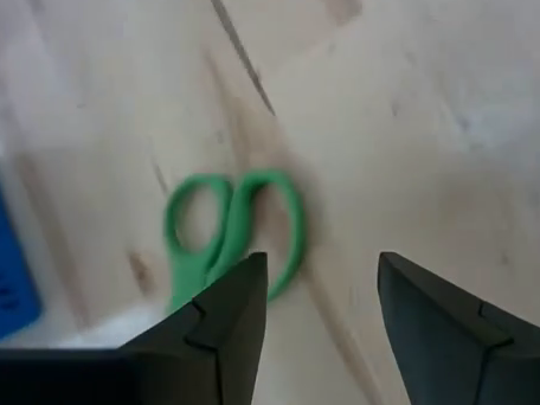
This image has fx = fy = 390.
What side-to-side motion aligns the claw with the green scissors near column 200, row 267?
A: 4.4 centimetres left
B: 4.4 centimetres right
A
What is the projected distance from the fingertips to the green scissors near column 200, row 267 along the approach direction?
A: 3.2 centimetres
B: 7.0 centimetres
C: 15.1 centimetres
A
